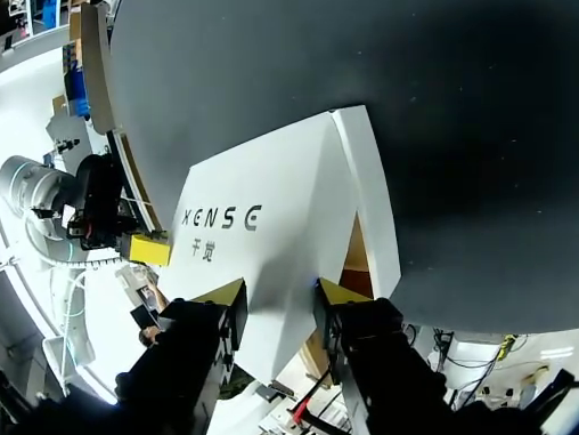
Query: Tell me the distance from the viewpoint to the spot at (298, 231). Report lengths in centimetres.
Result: 12.2 centimetres
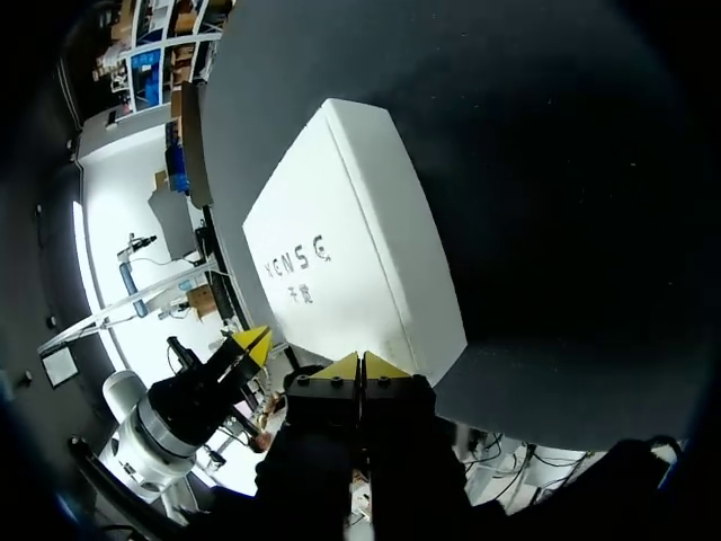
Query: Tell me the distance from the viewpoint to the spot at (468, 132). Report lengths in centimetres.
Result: 8.2 centimetres
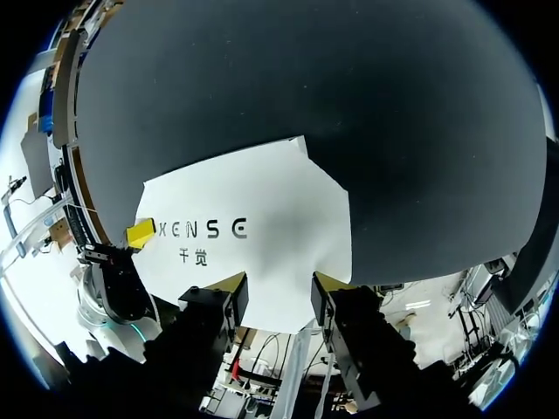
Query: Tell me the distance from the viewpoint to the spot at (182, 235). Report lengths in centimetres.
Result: 15.5 centimetres
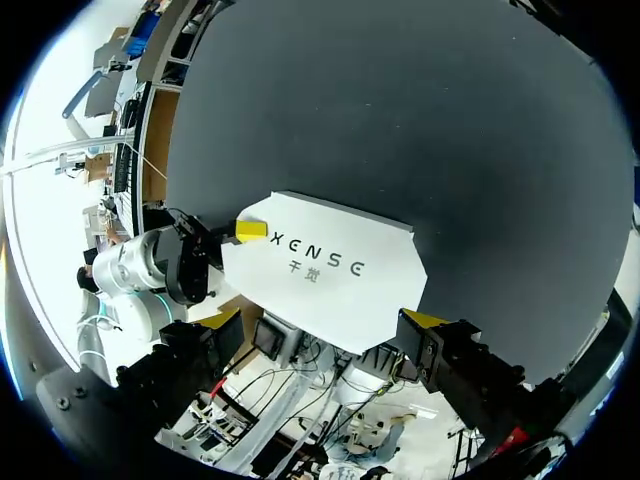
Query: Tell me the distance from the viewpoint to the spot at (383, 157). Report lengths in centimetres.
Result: 25.2 centimetres
